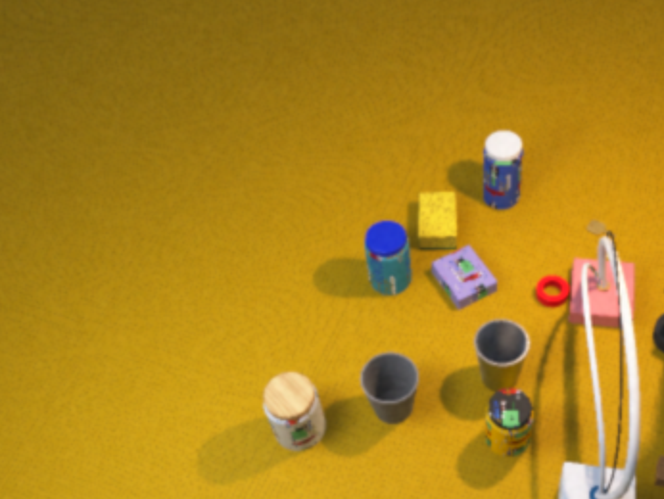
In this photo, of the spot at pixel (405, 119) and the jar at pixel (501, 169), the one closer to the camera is the jar at pixel (501, 169).
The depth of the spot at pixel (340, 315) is 1.5 m.
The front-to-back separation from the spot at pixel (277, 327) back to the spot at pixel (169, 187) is 0.2 m.
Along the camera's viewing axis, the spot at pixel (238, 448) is 1.4 m out.
